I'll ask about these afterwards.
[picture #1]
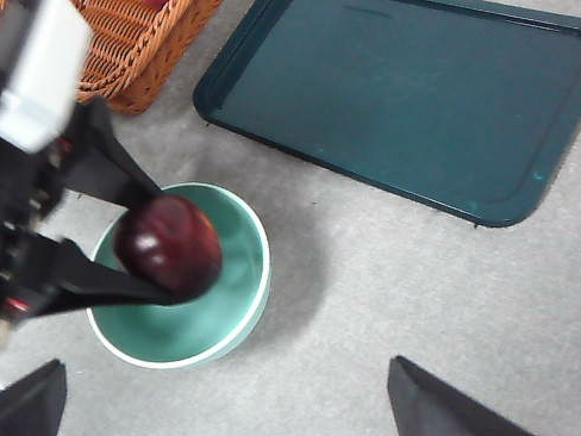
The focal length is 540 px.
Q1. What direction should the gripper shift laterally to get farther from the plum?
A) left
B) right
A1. B)

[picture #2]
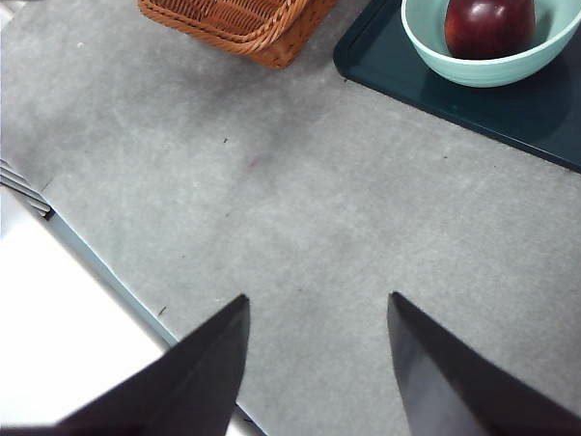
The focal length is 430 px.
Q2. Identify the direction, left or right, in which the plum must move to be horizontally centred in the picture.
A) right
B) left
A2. B)

